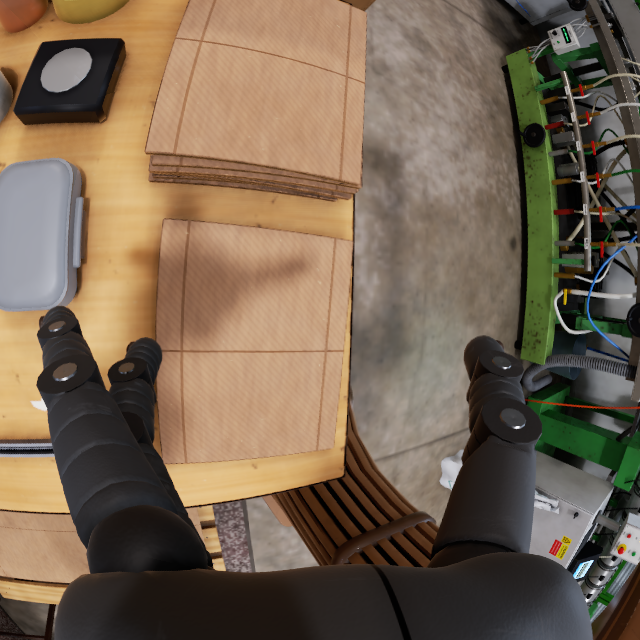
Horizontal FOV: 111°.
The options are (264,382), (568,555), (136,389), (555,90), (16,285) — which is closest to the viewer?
(136,389)

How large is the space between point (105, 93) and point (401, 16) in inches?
75.02

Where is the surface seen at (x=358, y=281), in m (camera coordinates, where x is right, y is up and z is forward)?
(0.156, 0.156, 1.324)

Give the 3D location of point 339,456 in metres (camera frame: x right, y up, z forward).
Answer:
(0.028, -0.195, 0.444)

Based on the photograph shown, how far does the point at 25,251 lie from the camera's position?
0.690ft

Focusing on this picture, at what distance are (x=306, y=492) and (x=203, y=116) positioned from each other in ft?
2.533

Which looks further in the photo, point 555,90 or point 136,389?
point 555,90

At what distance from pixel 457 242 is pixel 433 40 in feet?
4.107

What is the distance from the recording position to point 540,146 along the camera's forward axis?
1525 millimetres

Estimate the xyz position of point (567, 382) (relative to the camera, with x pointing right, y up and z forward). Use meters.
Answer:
(2.213, -0.559, 2.329)

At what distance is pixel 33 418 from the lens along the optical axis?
263mm

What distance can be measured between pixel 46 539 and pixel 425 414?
179.3 cm

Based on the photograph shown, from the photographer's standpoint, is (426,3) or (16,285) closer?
(16,285)

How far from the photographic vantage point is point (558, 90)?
1432 millimetres

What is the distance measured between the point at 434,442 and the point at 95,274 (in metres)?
1.796

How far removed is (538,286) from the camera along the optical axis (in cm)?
169.5

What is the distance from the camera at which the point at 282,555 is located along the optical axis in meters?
1.355

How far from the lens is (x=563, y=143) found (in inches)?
58.54

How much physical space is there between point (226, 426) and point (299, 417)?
0.295 ft

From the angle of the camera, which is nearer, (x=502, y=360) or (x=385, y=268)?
(x=502, y=360)

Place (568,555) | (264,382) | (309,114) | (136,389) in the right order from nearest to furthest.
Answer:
(136,389) → (309,114) → (264,382) → (568,555)

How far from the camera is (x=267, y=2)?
25.0cm

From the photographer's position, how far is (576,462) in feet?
7.062
